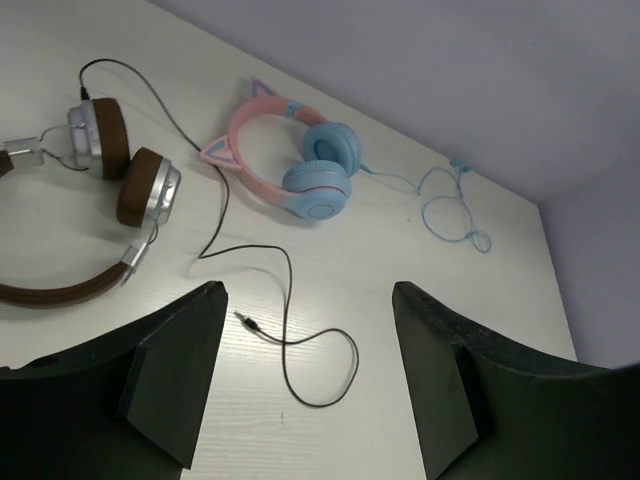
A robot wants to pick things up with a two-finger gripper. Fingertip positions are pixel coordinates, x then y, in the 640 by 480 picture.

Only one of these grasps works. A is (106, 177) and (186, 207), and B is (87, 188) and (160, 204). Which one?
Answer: A

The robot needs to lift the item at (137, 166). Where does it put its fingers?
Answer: [[110, 180], [182, 204]]

